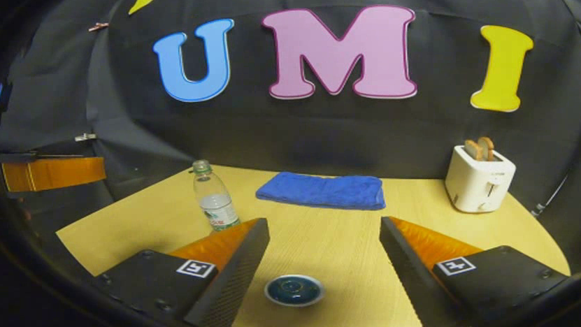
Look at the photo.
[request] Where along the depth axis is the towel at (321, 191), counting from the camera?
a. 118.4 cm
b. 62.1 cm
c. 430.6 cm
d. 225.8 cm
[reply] b
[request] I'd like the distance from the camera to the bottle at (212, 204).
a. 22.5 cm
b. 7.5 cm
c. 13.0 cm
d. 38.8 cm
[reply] d
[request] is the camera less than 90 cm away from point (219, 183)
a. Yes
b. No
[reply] a
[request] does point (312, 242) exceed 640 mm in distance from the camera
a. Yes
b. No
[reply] b
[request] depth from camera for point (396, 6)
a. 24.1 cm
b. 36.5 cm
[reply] b
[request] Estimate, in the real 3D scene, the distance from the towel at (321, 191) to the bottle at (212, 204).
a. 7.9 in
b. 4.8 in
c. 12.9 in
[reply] c
